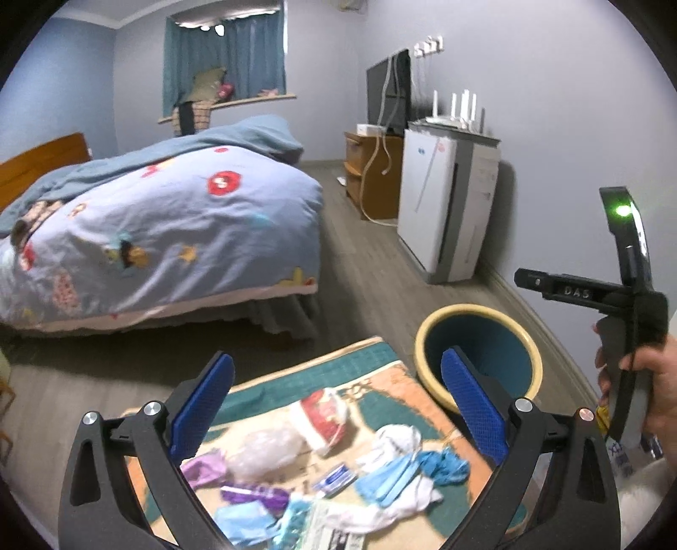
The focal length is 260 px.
Q: Of the two, the spot at pixel 484,182 and the spot at pixel 216,75, which one is farther back?
A: The spot at pixel 216,75
Q: Of the spot at pixel 328,108 and the spot at pixel 479,403, which has the smaller depth?
A: The spot at pixel 479,403
Q: Is the spot at pixel 328,182 nearer to the camera than the spot at pixel 524,170, or the other way round?
A: The spot at pixel 524,170
Q: Guess how far the spot at pixel 198,466 is from the lens.
A: 9.7 inches
Q: If you measured straight from the spot at pixel 198,466 to the spot at pixel 484,182 with a ruler, what would you get?
A: 41.9 inches
